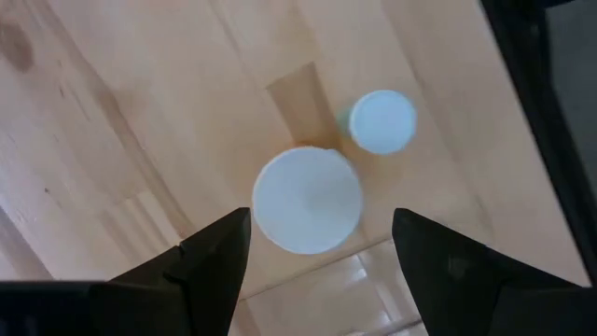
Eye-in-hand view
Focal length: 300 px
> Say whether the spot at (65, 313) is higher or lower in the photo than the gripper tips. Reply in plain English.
The spot at (65, 313) is lower in the photo.
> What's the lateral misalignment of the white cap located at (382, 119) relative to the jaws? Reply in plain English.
The sideways correction needed to align the end effector with the white cap located at (382, 119) is 0.024 meters to the right.
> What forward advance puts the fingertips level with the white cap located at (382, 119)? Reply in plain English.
The approach depth from the fingertips to the white cap located at (382, 119) is about 0.027 meters.
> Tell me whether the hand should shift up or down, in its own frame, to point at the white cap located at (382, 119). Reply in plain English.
In the gripper frame, pointing straight at the white cap located at (382, 119) requires the gripper to move up.
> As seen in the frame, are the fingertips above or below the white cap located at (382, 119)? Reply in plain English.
In the frame, the fingertips are below the white cap located at (382, 119).
